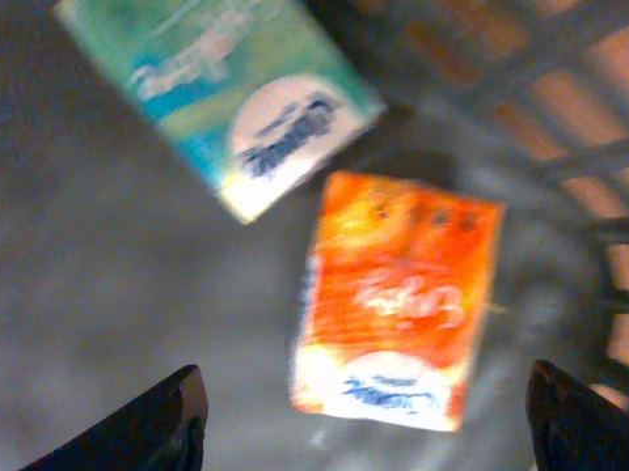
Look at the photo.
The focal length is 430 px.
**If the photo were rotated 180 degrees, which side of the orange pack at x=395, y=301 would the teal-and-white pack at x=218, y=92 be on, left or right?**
right

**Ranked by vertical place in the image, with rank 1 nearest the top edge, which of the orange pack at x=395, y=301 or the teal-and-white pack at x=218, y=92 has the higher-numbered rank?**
the orange pack

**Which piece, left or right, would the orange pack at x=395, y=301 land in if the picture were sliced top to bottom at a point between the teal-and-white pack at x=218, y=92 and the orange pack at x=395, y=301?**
right

